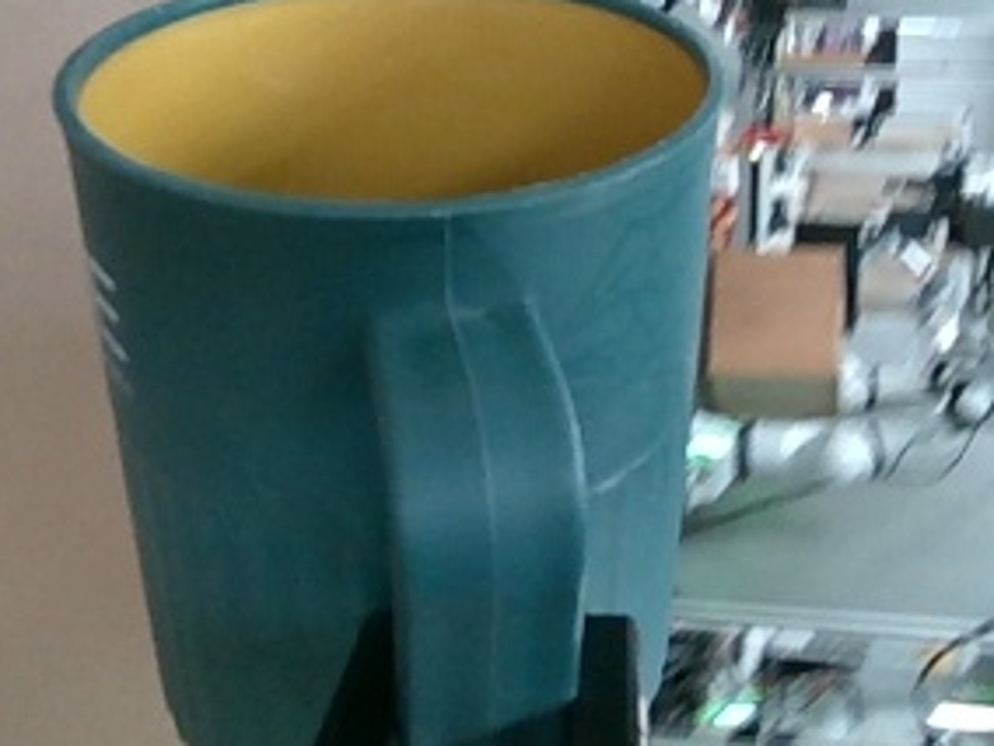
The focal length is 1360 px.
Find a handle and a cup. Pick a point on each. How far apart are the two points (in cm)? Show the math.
Handle: pixel (474, 401), depth ≈ 12.7 cm
Cup: pixel (397, 208), depth ≈ 13.2 cm
Difference across the image ≈ 2.0 cm
Depth difference = 13.2 - 12.7 = 0.5 cm
Total distance = √(difference across the image² + depth difference²) = √(2.0² + 0.5²) = 2.1 cm
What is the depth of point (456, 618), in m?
0.125
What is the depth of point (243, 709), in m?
0.163
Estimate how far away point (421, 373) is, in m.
0.129
